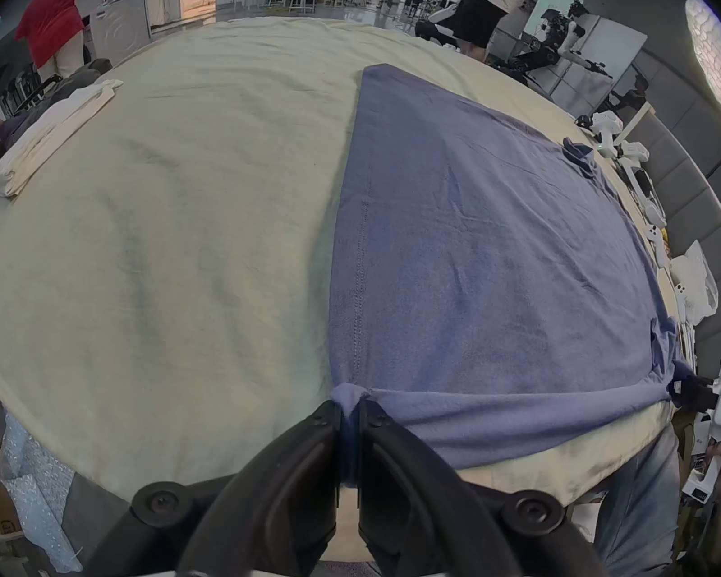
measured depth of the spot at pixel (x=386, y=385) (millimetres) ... 136
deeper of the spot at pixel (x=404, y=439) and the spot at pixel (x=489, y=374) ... spot at pixel (x=489, y=374)
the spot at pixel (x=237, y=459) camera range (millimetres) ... 103
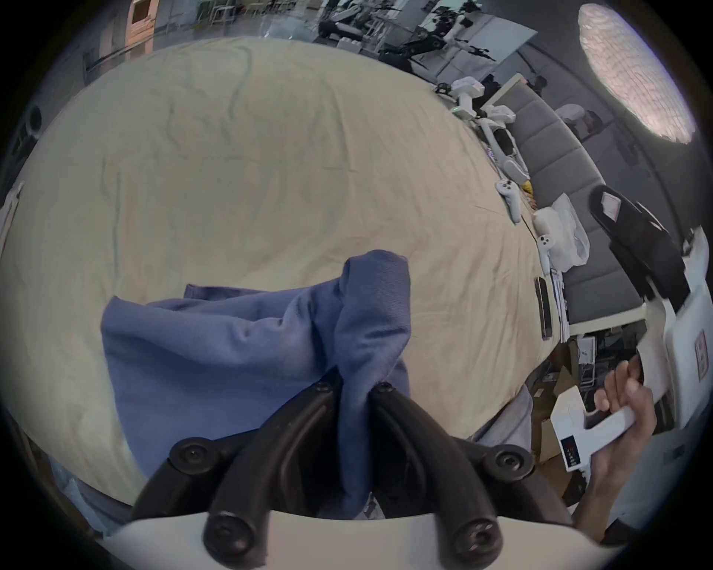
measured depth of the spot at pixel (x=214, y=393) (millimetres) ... 120
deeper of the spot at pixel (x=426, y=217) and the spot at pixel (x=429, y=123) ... spot at pixel (x=429, y=123)
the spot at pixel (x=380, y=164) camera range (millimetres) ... 267
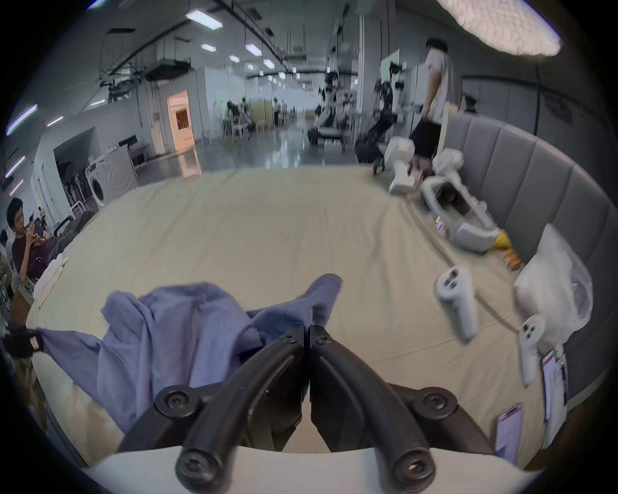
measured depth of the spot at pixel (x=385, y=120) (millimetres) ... 1813
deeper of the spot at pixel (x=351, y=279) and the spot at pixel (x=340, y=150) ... spot at pixel (x=340, y=150)
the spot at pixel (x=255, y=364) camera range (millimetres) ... 67
